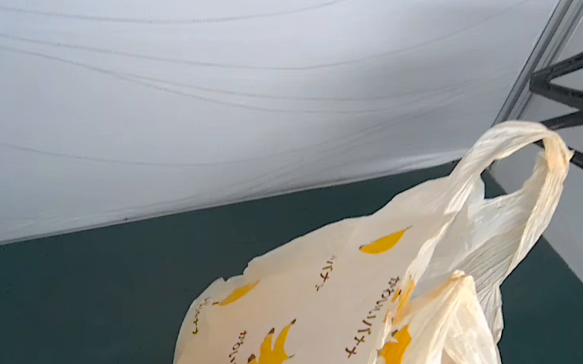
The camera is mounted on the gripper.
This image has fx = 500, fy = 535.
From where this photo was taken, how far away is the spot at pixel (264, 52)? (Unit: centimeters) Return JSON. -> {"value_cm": 59.5}
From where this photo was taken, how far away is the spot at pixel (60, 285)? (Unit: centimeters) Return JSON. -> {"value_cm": 60.8}
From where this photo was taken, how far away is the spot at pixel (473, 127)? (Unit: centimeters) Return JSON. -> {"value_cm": 87.3}
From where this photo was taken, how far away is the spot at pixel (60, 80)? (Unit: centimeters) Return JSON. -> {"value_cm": 51.9}
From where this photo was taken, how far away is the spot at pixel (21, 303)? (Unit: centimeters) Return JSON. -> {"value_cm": 58.3}
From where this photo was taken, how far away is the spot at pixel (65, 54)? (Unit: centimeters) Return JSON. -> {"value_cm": 50.2}
